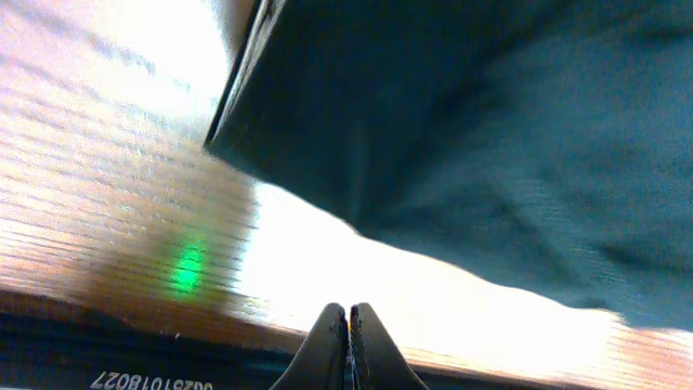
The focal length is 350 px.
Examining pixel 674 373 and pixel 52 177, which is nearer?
pixel 52 177

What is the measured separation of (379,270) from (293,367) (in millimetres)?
93

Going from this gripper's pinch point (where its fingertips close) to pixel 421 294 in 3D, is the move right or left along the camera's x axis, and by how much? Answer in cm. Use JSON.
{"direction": "right", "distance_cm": 3.5}

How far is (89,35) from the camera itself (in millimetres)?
82

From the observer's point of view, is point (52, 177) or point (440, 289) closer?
point (52, 177)

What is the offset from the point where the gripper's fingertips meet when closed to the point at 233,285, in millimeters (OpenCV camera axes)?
(-48, 4, 51)

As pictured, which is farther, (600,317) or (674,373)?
(674,373)

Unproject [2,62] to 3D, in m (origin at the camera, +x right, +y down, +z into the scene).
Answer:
(-0.083, -0.032, 0.084)

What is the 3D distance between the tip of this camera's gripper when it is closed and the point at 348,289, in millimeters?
63

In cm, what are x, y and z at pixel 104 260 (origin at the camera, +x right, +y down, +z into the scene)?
(-9.2, 2.4, 13.0)

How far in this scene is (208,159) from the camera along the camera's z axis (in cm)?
10.7

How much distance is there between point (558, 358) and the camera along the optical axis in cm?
23.0

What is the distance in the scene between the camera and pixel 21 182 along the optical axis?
0.10 m

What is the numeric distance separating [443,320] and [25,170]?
182mm

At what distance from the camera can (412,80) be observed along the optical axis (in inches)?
3.31

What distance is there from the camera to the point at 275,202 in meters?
0.12

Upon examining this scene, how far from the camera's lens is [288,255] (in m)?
0.14

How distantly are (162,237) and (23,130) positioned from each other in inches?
1.97

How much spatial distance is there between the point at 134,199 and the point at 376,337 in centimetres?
9.1

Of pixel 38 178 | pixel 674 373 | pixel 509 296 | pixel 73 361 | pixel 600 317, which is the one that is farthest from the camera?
pixel 674 373

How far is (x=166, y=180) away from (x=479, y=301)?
0.15 metres

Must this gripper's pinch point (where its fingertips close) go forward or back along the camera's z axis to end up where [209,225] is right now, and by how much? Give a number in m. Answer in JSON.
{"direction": "forward", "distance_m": 0.029}

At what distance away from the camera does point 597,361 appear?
240 mm

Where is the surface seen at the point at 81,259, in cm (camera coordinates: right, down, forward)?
(-9.9, 2.4, 12.9)

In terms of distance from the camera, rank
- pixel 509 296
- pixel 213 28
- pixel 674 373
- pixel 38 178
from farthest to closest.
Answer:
pixel 674 373
pixel 509 296
pixel 38 178
pixel 213 28

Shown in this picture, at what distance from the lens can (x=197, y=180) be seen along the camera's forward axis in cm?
11.1
